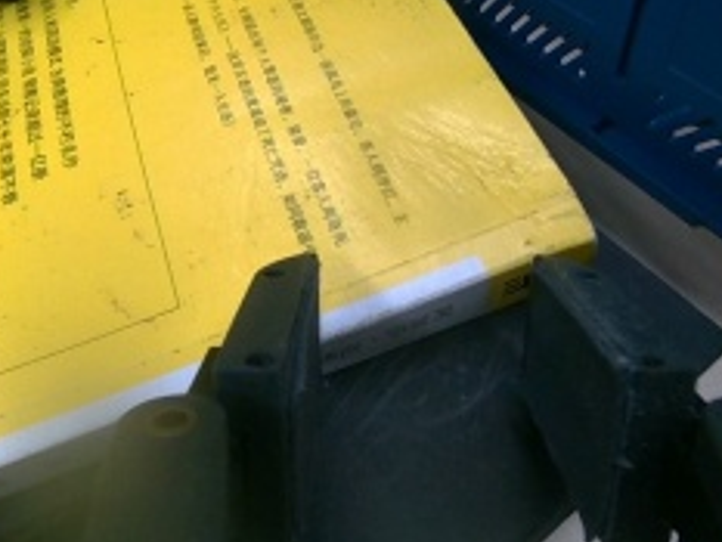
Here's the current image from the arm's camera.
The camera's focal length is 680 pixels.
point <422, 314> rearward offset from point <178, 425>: 36 mm
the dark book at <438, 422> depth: 107 mm
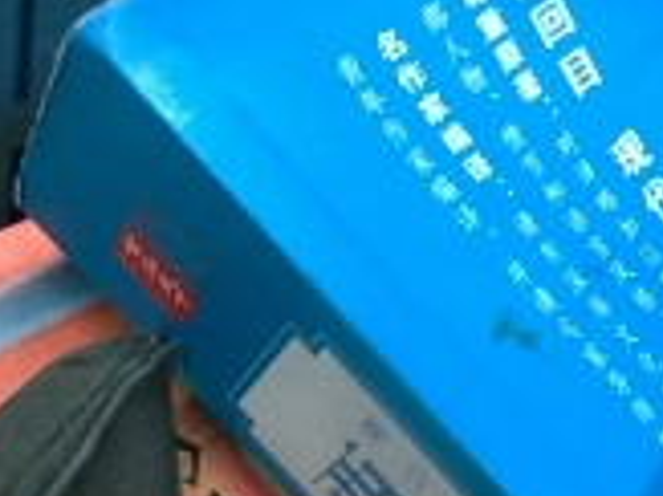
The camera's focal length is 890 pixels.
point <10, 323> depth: 99 mm
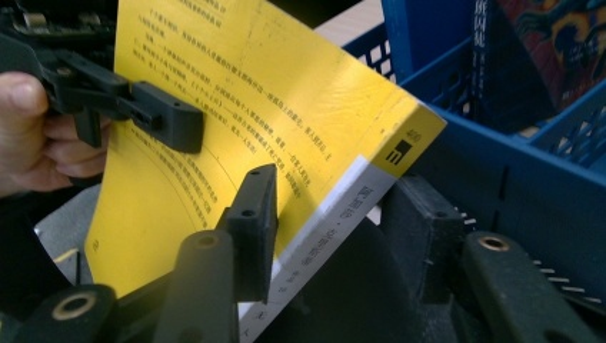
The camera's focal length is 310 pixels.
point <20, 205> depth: 315 mm
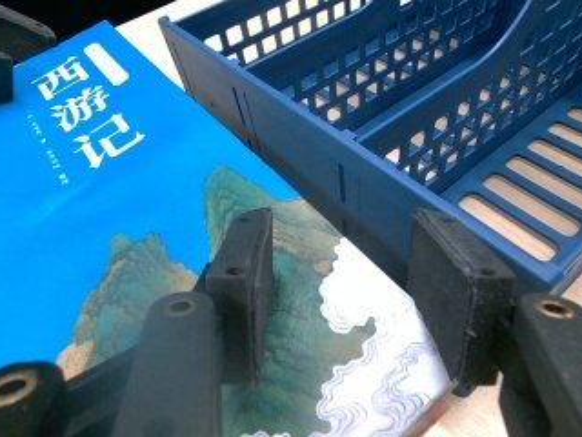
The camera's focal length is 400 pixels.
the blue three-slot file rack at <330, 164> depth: 168 mm
